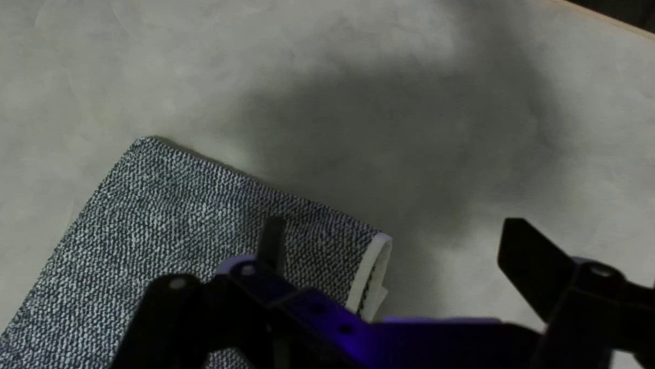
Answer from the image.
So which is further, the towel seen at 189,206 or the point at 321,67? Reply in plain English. The point at 321,67.
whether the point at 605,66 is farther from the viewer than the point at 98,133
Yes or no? yes
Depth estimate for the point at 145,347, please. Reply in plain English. The depth is 8.4 centimetres.
